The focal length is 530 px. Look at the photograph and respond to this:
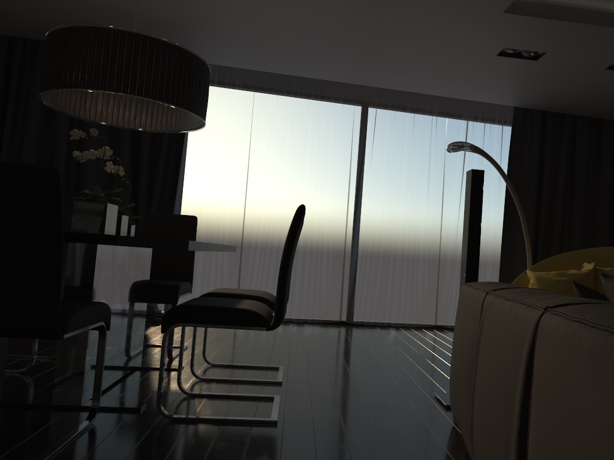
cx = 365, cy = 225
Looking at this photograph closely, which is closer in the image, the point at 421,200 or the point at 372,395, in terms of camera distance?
the point at 372,395

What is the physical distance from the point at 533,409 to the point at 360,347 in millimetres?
3348

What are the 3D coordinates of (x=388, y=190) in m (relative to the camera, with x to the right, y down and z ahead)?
(0.26, -0.39, 5.90)

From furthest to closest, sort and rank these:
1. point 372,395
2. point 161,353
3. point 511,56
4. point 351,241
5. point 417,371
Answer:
point 351,241 → point 511,56 → point 417,371 → point 372,395 → point 161,353

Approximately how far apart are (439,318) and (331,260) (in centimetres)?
140

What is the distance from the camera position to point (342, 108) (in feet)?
19.0

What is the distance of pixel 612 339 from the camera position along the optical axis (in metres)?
0.82

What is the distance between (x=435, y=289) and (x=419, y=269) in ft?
0.96

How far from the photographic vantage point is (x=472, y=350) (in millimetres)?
1952

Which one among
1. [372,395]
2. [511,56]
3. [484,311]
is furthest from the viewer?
[511,56]

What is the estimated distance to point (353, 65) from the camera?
15.9 feet

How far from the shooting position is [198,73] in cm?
272

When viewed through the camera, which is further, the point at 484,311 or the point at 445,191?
the point at 445,191

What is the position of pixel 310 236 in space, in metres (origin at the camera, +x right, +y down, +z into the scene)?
(-0.59, 0.13, 5.71)

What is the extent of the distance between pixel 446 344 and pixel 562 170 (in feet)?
8.22

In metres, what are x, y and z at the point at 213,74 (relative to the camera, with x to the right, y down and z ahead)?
(-1.58, -1.57, 5.52)

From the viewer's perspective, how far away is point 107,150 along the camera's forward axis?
8.94 ft

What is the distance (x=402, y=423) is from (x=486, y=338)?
928mm

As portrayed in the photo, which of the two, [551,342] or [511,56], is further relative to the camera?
[511,56]

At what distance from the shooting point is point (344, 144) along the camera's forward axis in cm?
583

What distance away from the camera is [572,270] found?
4405 mm

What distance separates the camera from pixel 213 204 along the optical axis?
546 cm

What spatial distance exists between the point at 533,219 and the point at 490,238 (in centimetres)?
57
